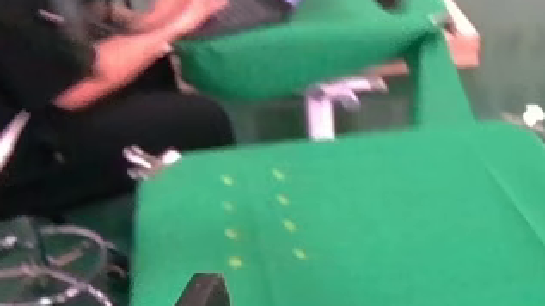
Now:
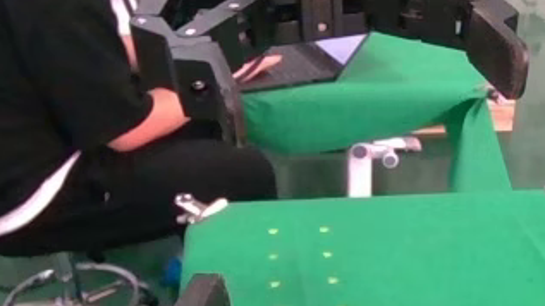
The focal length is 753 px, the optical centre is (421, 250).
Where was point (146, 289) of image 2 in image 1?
[114, 249]
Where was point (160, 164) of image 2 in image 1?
[113, 120]
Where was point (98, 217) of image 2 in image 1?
[53, 178]
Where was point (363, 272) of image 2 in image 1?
[321, 215]
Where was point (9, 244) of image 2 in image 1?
out of view
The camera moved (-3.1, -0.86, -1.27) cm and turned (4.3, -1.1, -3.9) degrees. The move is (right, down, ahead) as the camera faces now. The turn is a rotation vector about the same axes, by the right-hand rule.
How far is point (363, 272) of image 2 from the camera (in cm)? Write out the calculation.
In image 1: (321, 215)
Lens distortion: small
With the camera's turn undone = (321, 215) rotated by (-4.3, 1.1, 3.9) degrees = (336, 265)
Disparity in x = 336 − 363 = -27 px
Pixels from centre = 336 − 421 = -85 px
Depth = (focal length × move right − pixels from centre × move ahead) ÷ disparity = (753 × (-3.1) − (-85) × (-1.27)) ÷ (-27) = (-2334.3 − 107.95) ÷ (-27) = -2442.25 ÷ (-27) = 90.5 cm
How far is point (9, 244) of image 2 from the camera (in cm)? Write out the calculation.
In image 1: out of view, so can't triangulate
Depth ≈ 122.0 cm
